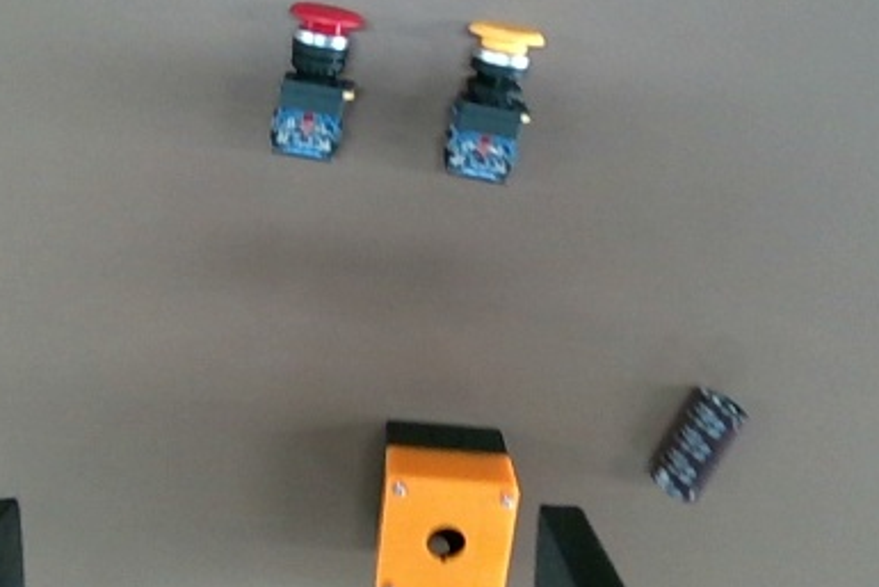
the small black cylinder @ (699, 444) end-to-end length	6.8 cm
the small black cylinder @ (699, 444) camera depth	50.9 cm
